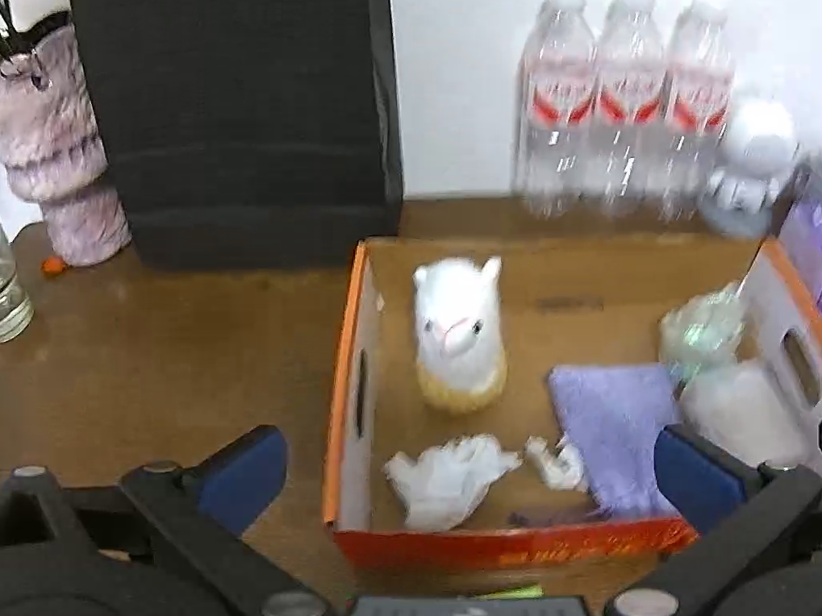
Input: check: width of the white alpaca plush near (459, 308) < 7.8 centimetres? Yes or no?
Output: yes
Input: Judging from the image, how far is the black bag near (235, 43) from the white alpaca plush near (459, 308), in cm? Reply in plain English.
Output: The vector from the black bag near (235, 43) to the white alpaca plush near (459, 308) has a length of 25.3 centimetres.
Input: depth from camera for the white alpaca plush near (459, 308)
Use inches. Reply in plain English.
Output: The estimated depth of the white alpaca plush near (459, 308) from the camera is 13.1 inches.
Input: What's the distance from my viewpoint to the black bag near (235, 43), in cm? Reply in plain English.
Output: The distance between the lens and the black bag near (235, 43) is 38.4 centimetres.
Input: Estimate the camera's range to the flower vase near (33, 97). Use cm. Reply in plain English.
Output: The distance between the lens and the flower vase near (33, 97) is 38.8 centimetres.
